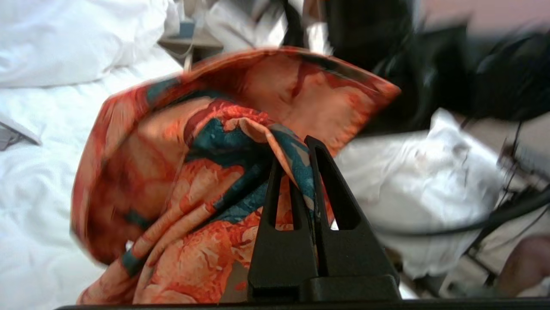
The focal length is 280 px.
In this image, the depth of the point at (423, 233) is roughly 103.6 cm.
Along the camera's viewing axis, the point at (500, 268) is 158.3 cm out.
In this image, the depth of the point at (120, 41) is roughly 83.7 cm.
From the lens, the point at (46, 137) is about 59.4 cm away.
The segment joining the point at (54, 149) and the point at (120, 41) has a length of 42.4 cm.
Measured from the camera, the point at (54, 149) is 57.8 cm away.
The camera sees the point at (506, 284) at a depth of 134.4 cm.
